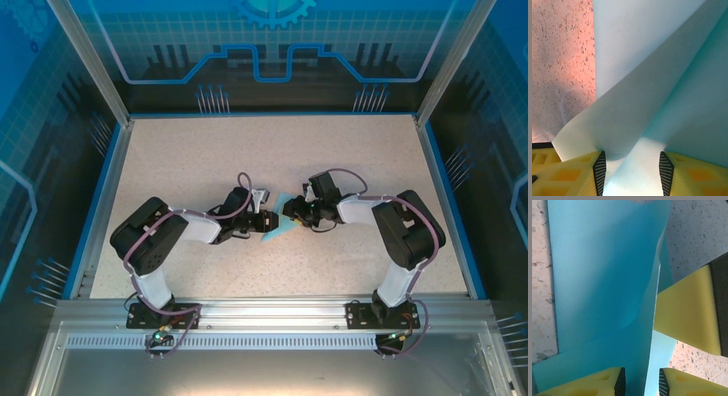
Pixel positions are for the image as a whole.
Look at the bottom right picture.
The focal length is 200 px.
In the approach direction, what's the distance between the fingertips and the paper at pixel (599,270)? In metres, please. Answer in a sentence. That'd be 0.046 m.
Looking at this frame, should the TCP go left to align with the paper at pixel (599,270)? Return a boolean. True
